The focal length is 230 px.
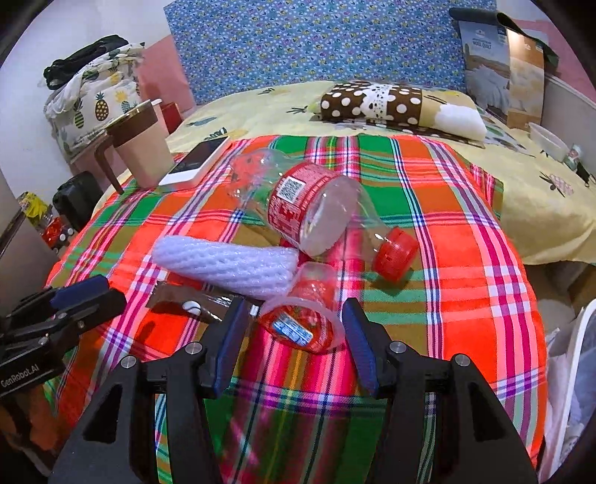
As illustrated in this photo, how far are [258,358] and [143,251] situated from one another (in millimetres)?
170

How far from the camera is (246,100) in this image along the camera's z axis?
940mm

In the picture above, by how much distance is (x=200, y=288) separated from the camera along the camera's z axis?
6.14 inches

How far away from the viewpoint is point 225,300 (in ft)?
0.46

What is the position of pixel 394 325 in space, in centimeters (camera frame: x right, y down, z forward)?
(6.1, 4.6, 12.1)

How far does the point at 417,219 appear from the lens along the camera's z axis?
16.9 centimetres

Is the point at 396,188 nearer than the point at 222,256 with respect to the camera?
No

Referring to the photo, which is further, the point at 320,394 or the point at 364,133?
the point at 364,133

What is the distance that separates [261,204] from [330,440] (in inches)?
6.05

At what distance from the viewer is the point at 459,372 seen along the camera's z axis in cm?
5.5

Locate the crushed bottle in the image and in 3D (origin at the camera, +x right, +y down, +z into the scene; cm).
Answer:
(313, 208), at (1.2, -2.3, 13.3)

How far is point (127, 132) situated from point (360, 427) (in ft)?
1.33

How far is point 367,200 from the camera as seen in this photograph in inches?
5.54

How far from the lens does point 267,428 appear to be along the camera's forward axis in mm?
95

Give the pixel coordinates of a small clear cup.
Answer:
(304, 316)

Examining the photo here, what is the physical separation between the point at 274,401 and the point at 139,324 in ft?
0.41

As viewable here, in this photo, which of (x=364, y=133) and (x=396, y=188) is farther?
(x=364, y=133)

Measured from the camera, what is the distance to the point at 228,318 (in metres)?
0.10

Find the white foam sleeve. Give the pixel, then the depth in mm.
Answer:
[227,264], 138 mm

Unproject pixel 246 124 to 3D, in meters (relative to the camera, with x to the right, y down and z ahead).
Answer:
(-0.155, -0.414, 0.678)
